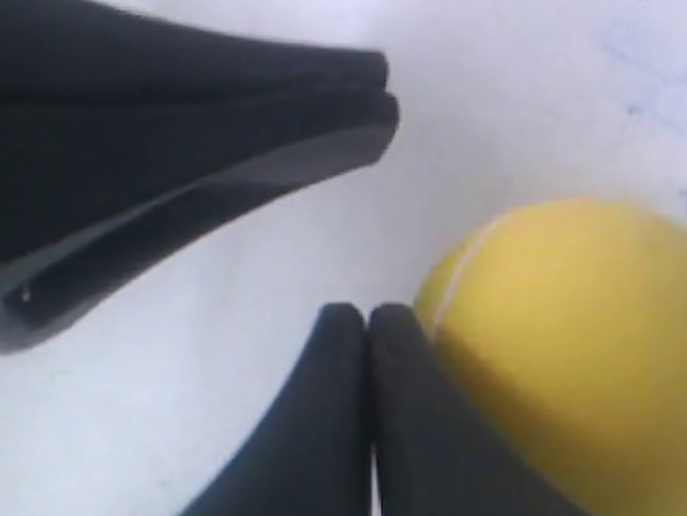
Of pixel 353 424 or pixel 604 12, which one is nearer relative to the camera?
pixel 353 424

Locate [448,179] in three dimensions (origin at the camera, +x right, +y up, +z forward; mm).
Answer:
(22, 16, 171)

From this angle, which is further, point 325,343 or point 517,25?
point 517,25

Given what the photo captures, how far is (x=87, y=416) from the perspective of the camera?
20.8cm

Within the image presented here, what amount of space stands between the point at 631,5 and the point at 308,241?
8.2cm

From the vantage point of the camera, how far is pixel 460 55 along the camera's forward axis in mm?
169

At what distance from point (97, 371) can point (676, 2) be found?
0.506 feet

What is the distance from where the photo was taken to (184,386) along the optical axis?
19.7cm

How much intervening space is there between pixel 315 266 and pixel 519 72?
6.1 cm

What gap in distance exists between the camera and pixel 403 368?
0.098m

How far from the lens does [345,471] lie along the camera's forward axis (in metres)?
0.080

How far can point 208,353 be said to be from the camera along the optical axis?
195 millimetres

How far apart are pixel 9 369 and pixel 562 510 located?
0.176 m

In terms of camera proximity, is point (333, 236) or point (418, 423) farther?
point (333, 236)

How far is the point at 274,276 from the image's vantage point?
187 millimetres

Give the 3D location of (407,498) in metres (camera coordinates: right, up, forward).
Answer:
(0.006, -0.022, 0.078)

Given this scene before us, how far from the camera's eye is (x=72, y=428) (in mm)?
210

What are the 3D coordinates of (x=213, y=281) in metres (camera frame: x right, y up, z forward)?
(-0.030, -0.005, 0.193)

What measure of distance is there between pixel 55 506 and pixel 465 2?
0.157m

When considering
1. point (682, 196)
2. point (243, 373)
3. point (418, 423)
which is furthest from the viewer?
point (243, 373)

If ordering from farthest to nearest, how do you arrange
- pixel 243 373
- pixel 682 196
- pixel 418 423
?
1. pixel 243 373
2. pixel 682 196
3. pixel 418 423

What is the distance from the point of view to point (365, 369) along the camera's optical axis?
10.0 cm

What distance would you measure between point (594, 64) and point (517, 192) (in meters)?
0.029
